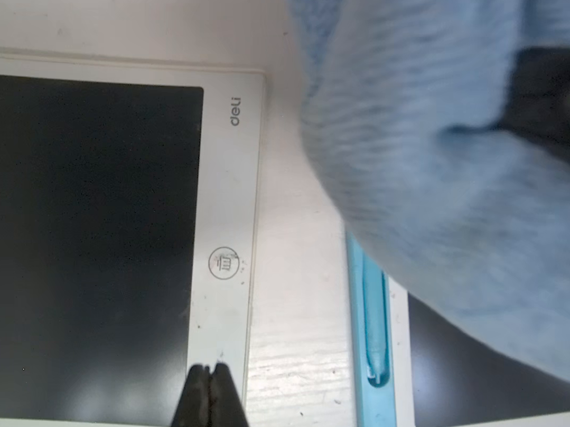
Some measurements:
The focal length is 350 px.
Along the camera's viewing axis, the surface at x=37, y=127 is 12.8cm out.
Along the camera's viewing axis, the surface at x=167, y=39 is 13.8cm out.
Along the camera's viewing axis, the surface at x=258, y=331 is 16.4cm out.
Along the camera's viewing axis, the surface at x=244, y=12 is 14.5cm out.
